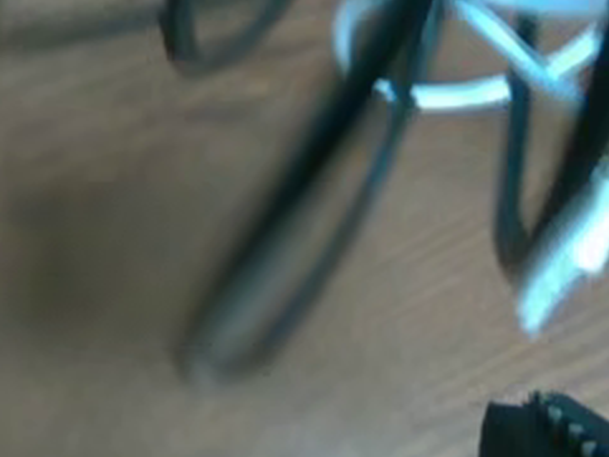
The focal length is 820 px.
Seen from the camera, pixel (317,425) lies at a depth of 30 centimetres.
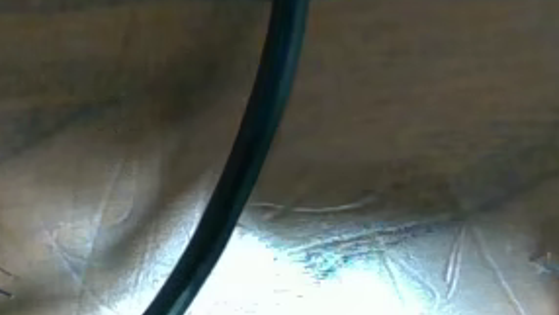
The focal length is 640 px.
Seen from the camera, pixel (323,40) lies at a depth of 9 centimetres.
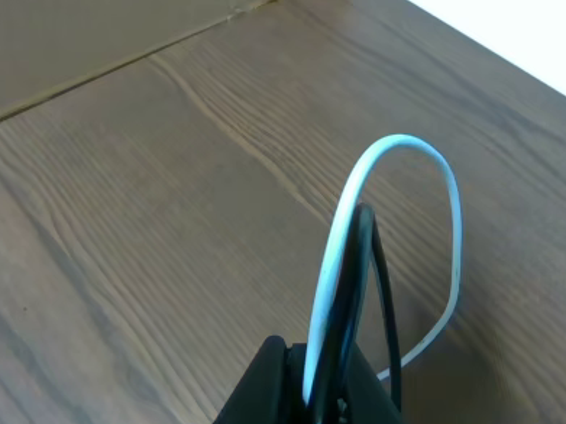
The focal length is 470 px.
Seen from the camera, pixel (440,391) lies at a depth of 34 centimetres.
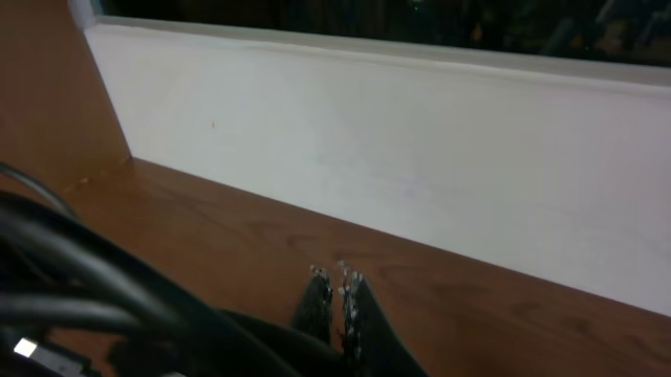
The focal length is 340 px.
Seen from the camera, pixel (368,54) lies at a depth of 56 centimetres.
